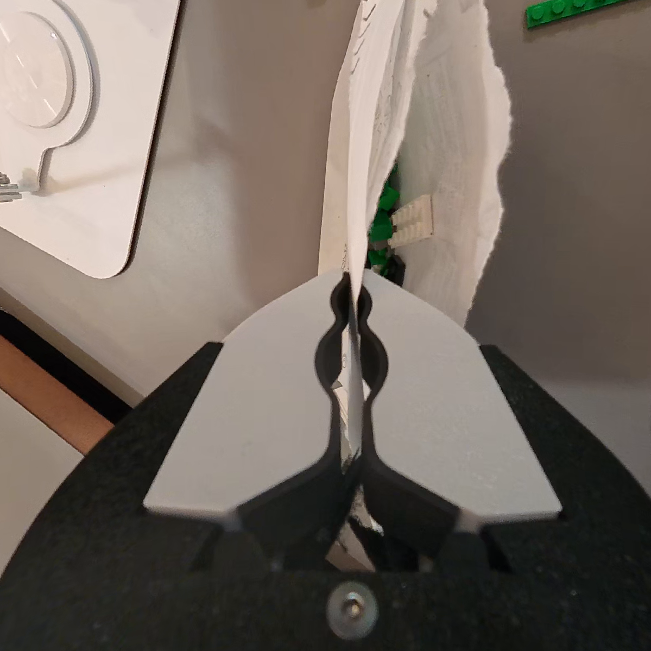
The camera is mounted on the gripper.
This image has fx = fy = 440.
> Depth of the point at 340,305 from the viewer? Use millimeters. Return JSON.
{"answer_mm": 115}
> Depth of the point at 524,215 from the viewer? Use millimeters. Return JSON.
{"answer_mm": 207}
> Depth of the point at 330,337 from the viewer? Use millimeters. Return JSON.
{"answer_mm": 101}
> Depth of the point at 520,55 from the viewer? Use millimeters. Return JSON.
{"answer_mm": 186}
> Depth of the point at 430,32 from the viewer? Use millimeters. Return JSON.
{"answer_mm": 113}
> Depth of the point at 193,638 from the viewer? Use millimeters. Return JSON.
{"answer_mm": 50}
